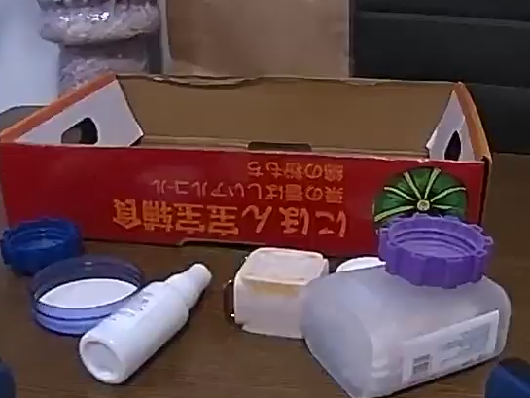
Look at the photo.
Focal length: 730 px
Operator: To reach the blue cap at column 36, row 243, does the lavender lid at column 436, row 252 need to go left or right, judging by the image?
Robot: Left.
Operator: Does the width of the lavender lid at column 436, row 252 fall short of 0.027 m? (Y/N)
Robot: N.
